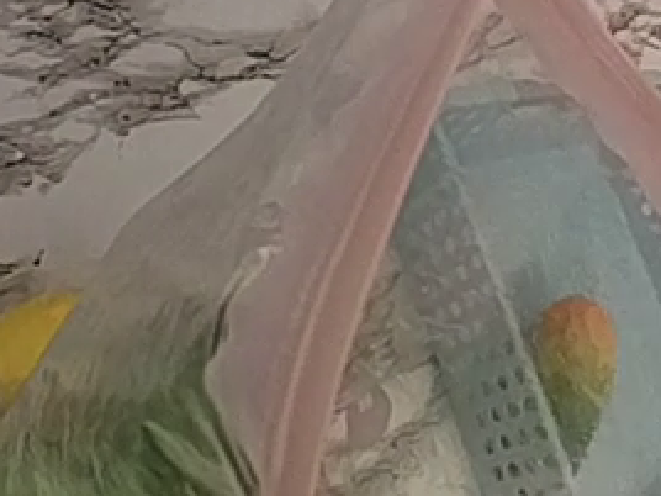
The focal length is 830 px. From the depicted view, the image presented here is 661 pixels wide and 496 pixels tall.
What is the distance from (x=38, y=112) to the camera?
1.346 ft

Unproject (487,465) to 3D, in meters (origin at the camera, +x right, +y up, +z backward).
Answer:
(0.083, -0.116, -0.429)

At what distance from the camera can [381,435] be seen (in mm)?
420

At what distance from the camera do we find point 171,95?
44.8 centimetres

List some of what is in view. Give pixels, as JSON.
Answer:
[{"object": "zipper", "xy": [459, 18]}]

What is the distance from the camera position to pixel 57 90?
41.9cm

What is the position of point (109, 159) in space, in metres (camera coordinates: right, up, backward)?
(-0.114, 0.045, -0.419)

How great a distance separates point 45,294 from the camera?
38.0 centimetres

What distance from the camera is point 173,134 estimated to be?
17.31 inches

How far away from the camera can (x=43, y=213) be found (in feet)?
1.29

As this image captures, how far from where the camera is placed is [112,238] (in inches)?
15.87
